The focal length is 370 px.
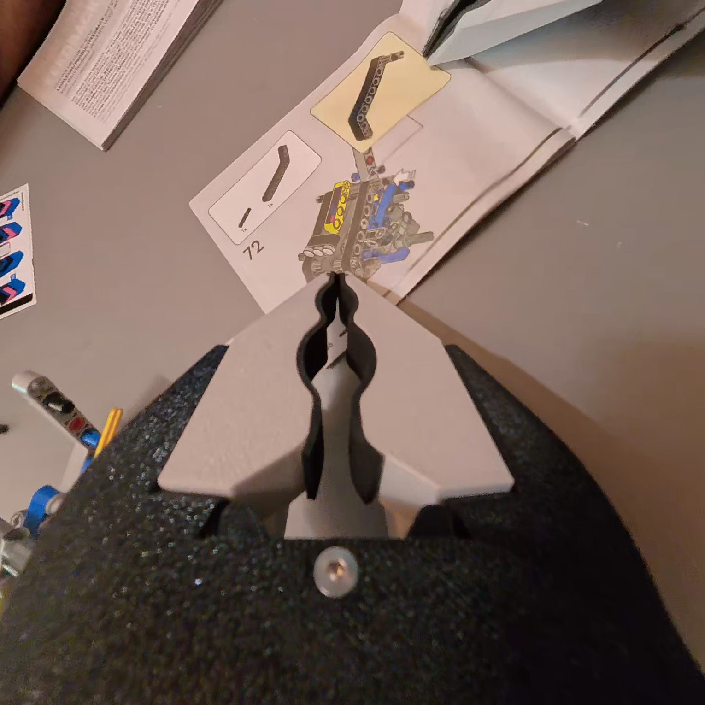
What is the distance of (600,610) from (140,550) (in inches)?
2.56

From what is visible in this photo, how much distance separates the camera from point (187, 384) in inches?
3.32

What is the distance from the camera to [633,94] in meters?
0.134

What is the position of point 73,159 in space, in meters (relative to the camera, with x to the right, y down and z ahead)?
(-0.161, -0.112, 0.197)

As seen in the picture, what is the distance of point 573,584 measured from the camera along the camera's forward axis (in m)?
0.057

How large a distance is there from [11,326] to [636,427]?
0.282 meters

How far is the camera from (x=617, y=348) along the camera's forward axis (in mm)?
127

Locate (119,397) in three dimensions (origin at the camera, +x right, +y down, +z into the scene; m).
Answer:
(-0.108, 0.019, 0.170)

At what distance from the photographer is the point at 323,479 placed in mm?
145

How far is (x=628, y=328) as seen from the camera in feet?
0.417

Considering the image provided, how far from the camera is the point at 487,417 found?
81mm

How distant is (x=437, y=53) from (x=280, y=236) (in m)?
0.100

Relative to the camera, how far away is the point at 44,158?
20.3cm

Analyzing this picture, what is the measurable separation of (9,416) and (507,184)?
0.831 feet

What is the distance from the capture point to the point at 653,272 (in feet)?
0.417

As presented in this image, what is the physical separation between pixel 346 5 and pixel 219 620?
0.779 feet

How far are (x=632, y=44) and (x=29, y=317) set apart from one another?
0.965 feet

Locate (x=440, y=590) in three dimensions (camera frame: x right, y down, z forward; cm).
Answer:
(1.1, 3.0, 5.2)
